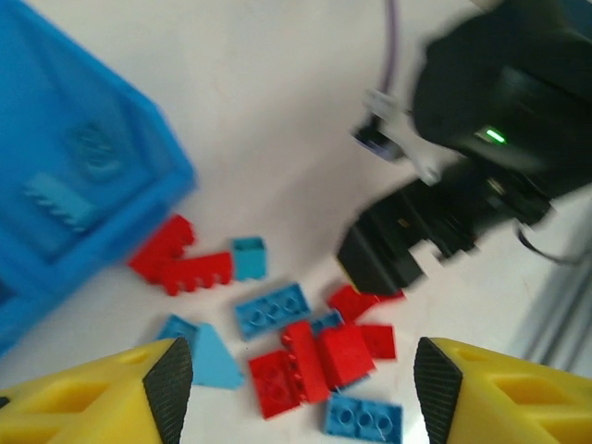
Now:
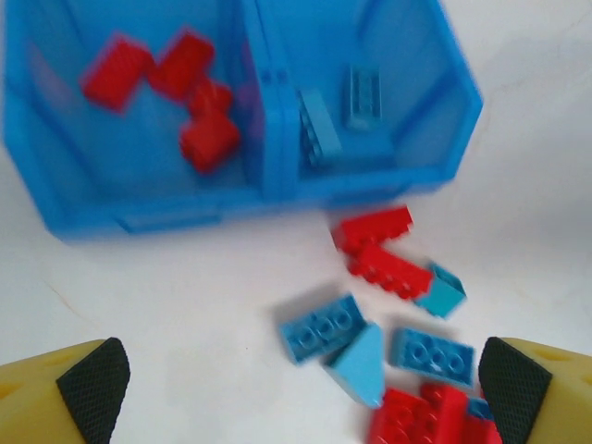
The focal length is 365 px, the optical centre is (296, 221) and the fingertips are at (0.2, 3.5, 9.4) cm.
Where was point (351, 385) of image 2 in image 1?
[209, 385]
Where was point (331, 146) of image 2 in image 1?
[83, 209]
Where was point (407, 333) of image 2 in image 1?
[238, 310]
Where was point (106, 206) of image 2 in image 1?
out of view
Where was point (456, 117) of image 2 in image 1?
[149, 125]
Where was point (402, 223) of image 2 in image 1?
[184, 228]
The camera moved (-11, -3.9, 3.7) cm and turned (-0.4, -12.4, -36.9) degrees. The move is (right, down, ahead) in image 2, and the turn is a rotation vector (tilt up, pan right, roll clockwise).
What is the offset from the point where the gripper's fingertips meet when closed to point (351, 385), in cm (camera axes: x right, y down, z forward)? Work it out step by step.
Same point in image 1: (209, 385)
Lens distortion: small
Without the rotation = (209, 385) rotated by (0.4, 12.4, 36.9) degrees = (210, 317)
Shift in x = 210 - 351 = -141 px
Pixels from centre = 210 - 296 = -86 px
Depth = (focal length * move right - pixels from centre * move ahead) / shift = (365 * (-11) - (-86) * 3.7) / (-141) = (-4015 - (-318.2)) / (-141) = -3696.8 / (-141) = 26.2 cm
Right of the camera = (x - centre x) * depth / focal length = (351 - 296) * 26.2 / 365 = 3.9 cm
Down from the camera = (y - centre y) * depth / focal length = (385 - 221) * 26.2 / 365 = 11.8 cm
From the fingertips = (right, down, depth) - fingertips = (3.9, 11.8, 26.2) - (0.2, 3.5, 9.4) = (3.7, 8.3, 16.8) cm
Between the fingers? no
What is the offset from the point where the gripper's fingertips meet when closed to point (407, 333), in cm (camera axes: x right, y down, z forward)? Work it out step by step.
Same point in image 1: (238, 310)
Lens distortion: small
Without the rotation = (238, 310) rotated by (0.4, 12.4, 36.9) degrees = (272, 278)
Shift in x = 272 - 407 = -135 px
Pixels from centre = 272 - 296 = -24 px
Depth = (focal length * move right - pixels from centre * move ahead) / shift = (365 * (-11) - (-24) * 3.7) / (-135) = (-4015 - (-88.8)) / (-135) = -3926.2 / (-135) = 29.1 cm
Right of the camera = (x - centre x) * depth / focal length = (407 - 296) * 29.1 / 365 = 8.8 cm
Down from the camera = (y - centre y) * depth / focal length = (333 - 221) * 29.1 / 365 = 8.9 cm
From the fingertips = (right, down, depth) - fingertips = (8.8, 8.9, 29.1) - (0.2, 3.5, 9.4) = (8.6, 5.4, 19.7) cm
Between the fingers? no
